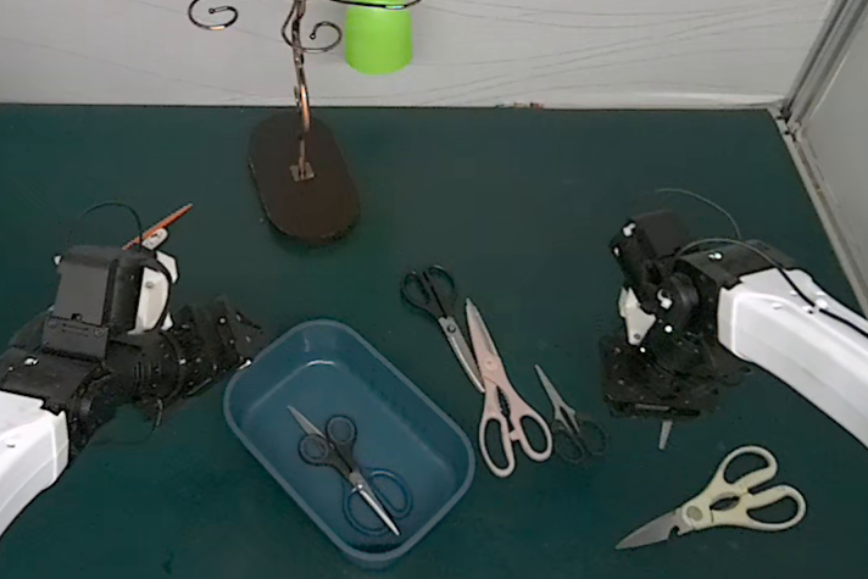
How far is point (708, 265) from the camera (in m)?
0.66
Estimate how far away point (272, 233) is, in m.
1.10
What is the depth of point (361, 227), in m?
1.13
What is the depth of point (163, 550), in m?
0.89
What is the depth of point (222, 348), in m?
0.76
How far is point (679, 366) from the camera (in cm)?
74.1
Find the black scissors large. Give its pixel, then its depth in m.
(359, 486), 0.883 m
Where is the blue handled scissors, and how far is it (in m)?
(376, 504), 0.871 m
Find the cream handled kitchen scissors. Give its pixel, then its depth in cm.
(655, 532), 88.1 cm
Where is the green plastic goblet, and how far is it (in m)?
(376, 22), 1.007 m
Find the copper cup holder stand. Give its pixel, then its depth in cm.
(304, 172), 114.7 cm
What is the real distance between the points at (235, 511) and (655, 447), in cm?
43.6
